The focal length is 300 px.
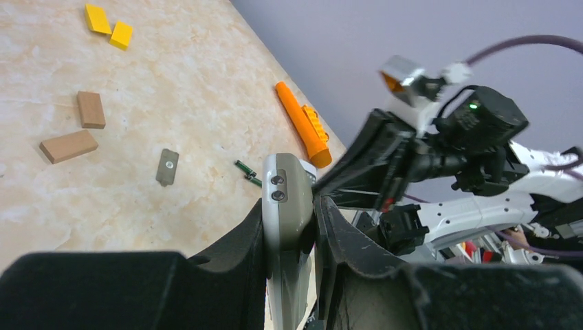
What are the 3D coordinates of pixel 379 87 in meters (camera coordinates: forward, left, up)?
(0.794, -0.222, 0.207)

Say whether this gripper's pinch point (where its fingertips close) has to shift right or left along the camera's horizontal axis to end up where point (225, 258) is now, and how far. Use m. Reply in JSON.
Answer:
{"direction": "left", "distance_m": 0.019}

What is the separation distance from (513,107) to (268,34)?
2.297ft

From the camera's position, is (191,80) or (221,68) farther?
(221,68)

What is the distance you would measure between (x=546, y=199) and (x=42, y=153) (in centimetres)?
73.2

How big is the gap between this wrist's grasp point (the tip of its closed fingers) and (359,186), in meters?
0.19

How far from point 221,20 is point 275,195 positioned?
729 millimetres

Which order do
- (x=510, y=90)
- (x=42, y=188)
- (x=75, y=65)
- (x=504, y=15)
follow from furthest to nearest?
(x=510, y=90)
(x=504, y=15)
(x=75, y=65)
(x=42, y=188)

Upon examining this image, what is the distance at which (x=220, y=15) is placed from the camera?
731 mm

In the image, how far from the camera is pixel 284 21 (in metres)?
0.82

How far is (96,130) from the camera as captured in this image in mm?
388

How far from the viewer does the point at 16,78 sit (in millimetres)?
353

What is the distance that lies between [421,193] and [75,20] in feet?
2.90

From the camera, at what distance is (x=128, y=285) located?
3.2 centimetres

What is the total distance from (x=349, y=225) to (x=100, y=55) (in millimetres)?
497

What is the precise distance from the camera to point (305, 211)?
0.374 feet

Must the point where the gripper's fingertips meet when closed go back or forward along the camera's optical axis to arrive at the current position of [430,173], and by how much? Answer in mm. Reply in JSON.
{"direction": "forward", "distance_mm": 182}

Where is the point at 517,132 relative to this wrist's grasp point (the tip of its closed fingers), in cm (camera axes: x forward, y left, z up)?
(14.9, -22.5, 5.3)

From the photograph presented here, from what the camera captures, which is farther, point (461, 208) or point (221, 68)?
point (221, 68)

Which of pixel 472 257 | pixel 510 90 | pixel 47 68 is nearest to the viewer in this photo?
pixel 47 68

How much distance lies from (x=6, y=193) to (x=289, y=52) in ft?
2.33

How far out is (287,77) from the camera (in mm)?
814

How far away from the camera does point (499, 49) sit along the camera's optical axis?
0.65m

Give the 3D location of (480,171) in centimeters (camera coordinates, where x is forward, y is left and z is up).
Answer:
(34.9, -21.8, -0.8)

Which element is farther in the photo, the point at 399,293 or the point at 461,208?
the point at 461,208

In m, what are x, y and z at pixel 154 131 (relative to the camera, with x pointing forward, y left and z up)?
(0.447, 0.214, 0.050)

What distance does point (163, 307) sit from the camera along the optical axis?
0.102 feet
